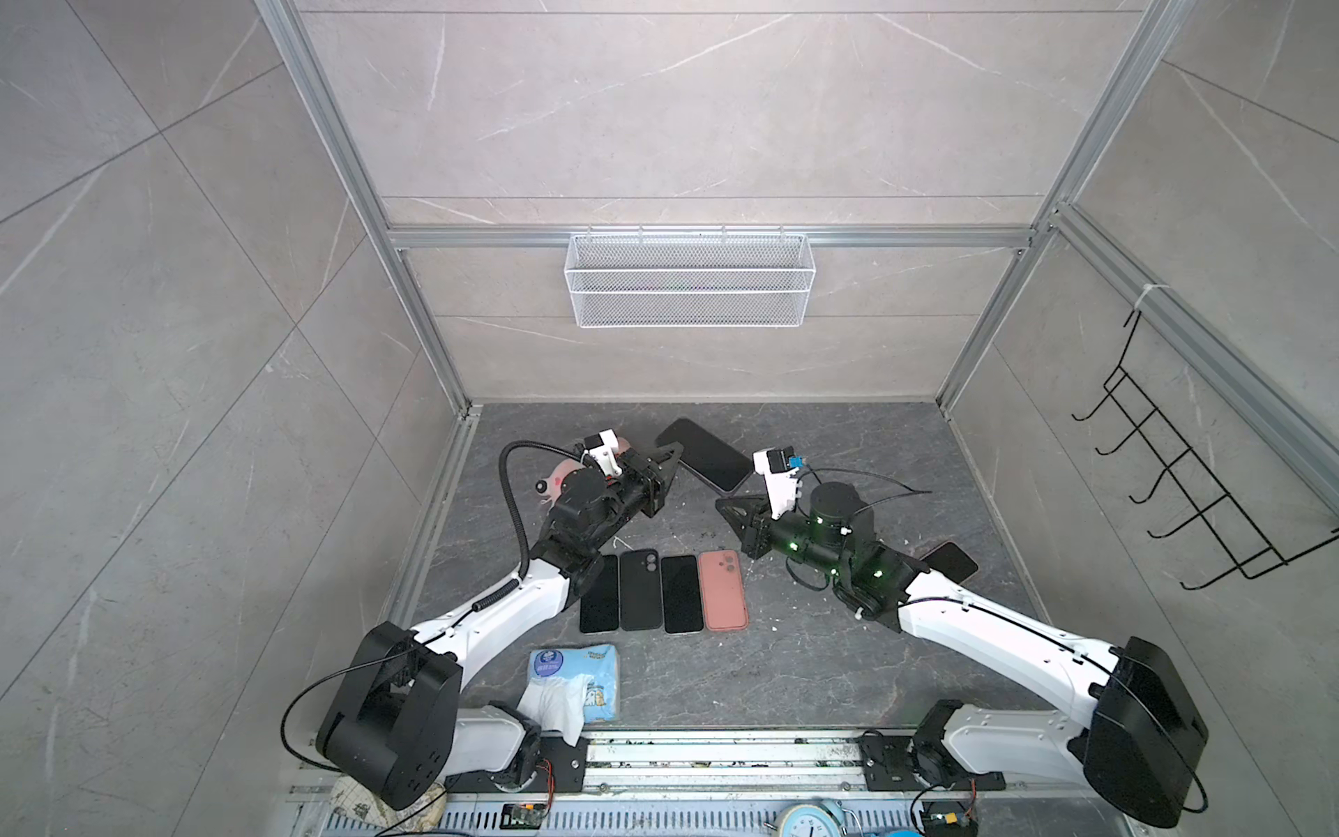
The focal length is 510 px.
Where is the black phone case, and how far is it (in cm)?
(640, 570), 95.1 cm
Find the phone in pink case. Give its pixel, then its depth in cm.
(681, 602), 91.2 cm
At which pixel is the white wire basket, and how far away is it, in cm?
(637, 280), 91.8 cm
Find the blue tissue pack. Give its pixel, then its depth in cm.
(600, 662), 79.4 cm
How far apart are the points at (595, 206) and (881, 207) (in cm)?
51.5
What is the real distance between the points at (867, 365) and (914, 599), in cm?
76.7
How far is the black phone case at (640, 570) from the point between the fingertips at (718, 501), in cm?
28.3
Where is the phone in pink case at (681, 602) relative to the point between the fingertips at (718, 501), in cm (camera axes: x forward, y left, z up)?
16.0, 5.5, -20.0
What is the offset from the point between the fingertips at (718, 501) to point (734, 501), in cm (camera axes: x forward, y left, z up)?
-3.5, -2.0, 0.4
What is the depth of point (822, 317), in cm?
108.6
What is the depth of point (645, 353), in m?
1.17
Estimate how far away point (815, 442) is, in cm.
115.9
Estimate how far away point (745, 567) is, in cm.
95.3
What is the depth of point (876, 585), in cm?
57.5
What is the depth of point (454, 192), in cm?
88.9
